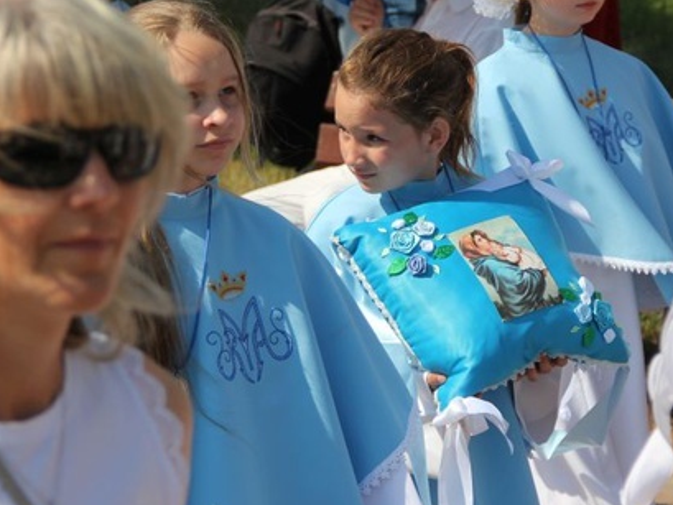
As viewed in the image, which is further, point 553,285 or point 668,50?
point 668,50

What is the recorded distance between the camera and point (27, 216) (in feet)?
10.7

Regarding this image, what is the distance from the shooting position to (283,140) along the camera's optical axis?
1378cm

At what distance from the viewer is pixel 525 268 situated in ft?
23.8

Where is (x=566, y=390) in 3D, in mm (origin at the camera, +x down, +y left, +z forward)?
(341, -568, 7873)

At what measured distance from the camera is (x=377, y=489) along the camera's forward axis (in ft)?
20.0

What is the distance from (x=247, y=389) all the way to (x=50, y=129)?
2.60 metres

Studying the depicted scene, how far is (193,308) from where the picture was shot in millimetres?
5854

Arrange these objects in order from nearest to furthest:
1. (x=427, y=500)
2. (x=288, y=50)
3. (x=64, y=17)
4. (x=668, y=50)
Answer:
1. (x=64, y=17)
2. (x=427, y=500)
3. (x=288, y=50)
4. (x=668, y=50)

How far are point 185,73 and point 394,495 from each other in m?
0.91

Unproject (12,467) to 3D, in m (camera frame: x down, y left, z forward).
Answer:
(0.23, 0.35, 3.42)

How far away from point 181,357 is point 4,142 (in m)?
2.57

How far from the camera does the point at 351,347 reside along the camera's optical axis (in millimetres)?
6053

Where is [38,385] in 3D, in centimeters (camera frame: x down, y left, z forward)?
(15, 33, 354)

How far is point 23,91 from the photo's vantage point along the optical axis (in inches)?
128

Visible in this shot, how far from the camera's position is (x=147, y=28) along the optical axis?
19.9ft

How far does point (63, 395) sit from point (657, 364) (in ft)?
4.88

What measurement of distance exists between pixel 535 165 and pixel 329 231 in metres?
0.63

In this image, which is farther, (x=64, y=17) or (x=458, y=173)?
(x=458, y=173)

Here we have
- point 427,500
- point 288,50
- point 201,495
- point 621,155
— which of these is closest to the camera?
point 201,495

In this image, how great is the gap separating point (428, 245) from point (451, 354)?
27 centimetres

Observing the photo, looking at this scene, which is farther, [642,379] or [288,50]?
[288,50]

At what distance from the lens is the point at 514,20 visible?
9.16 m
